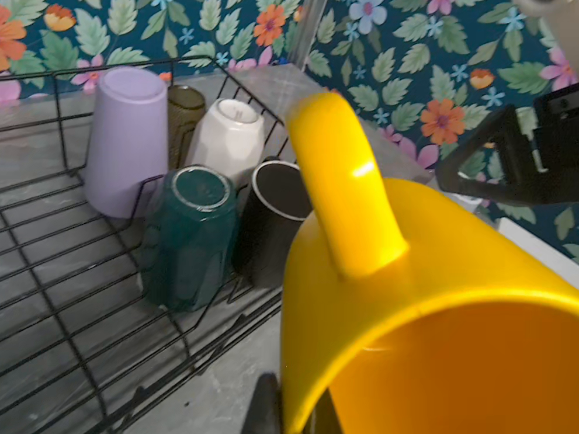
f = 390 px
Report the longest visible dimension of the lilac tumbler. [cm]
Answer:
14.5
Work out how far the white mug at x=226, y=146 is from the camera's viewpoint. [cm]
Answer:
40.7
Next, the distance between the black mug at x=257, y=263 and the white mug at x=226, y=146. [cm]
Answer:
11.6
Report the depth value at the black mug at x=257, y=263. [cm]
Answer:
39.1
